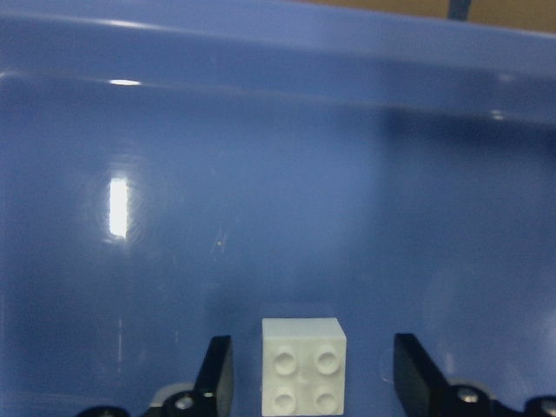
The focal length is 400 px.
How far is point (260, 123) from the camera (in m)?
0.167
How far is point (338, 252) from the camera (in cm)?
17.6
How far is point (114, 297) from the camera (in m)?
0.171
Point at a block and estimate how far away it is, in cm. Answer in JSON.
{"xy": [304, 349], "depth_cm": 15.8}
